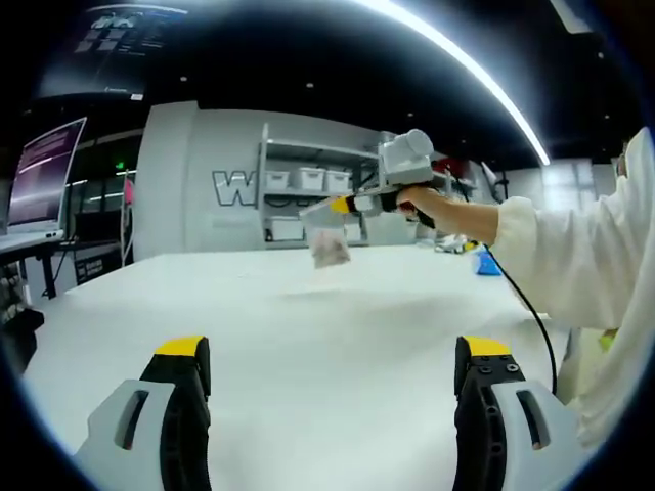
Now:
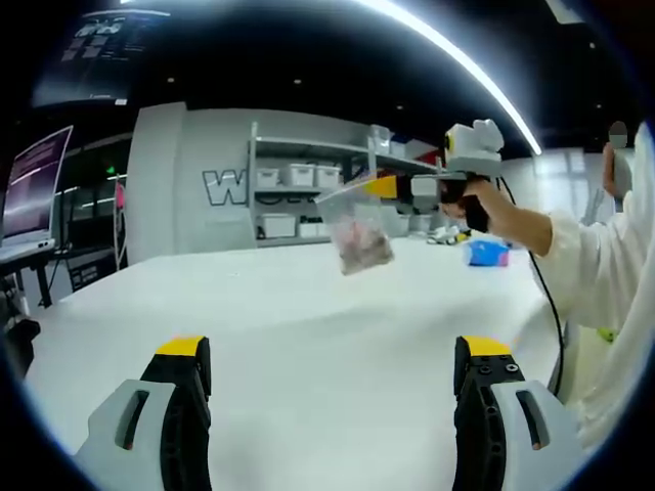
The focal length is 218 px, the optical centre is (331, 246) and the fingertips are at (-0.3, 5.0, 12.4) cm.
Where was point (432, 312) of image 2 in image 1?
[433, 315]
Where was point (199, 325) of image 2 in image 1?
[200, 324]
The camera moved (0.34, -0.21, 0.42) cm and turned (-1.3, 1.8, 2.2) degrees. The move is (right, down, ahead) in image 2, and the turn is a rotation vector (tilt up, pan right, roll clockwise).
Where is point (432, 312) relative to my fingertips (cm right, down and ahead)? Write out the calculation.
Match in image 1: (433, 315)
Lens distortion: too large to triangulate
Estimated depth ≈ 27.0 cm
Right of the camera ≈ 14.0 cm
Down from the camera ≈ 9.2 cm
Offset = (right, down, depth) - fingertips = (14.0, 9.2, 27.0) - (-0.3, 5.0, 12.4) = (14.3, 4.2, 14.6) cm
Between the fingers? no
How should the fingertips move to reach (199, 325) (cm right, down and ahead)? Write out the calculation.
Match in image 1: (200, 324)
Lens distortion: too large to triangulate
Estimated depth ≈ 23.4 cm
Right of the camera ≈ -17.5 cm
Down from the camera ≈ 10.5 cm
Offset = (right, down, depth) - fingertips = (-17.5, 10.5, 23.4) - (-0.3, 5.0, 12.4) = (-17.2, 5.5, 11.0) cm
Between the fingers? no
